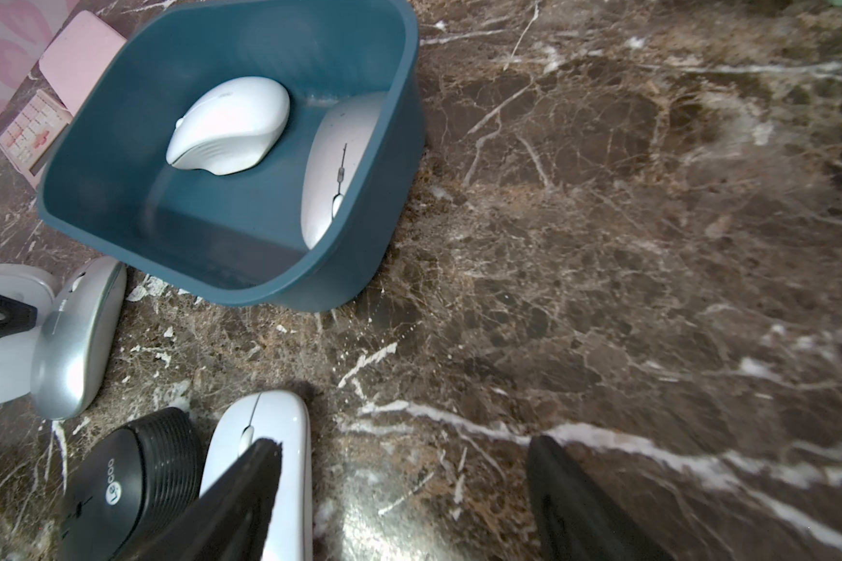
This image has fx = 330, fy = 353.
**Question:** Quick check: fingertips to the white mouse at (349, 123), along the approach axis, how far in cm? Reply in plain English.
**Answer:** 14.9cm from the fingertips.

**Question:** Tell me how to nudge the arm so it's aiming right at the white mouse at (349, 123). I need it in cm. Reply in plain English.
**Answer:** Move 3.1cm left and 7.5cm up.

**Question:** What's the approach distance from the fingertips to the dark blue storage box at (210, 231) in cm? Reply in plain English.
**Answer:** Close to 16.5cm.

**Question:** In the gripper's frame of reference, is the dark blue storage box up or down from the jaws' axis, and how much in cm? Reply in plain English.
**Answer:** Shift 0.5cm up to line up.

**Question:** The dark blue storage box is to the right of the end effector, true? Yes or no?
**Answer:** no

